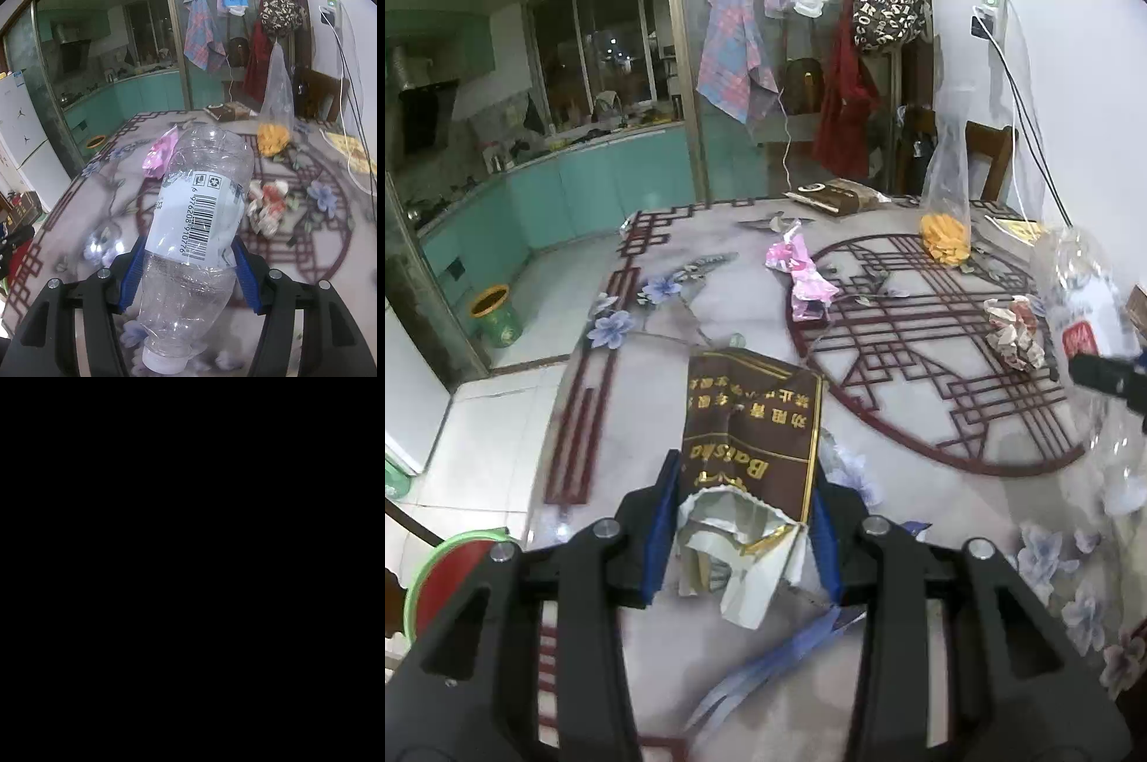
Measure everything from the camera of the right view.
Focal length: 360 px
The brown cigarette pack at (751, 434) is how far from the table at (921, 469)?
About 20.0 cm.
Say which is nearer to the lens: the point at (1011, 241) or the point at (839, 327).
The point at (839, 327).
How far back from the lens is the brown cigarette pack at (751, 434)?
About 10.3 cm.
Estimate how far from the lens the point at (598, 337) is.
About 37.2 cm.
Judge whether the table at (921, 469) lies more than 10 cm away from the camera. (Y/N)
Y.
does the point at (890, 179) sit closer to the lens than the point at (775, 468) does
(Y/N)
N.
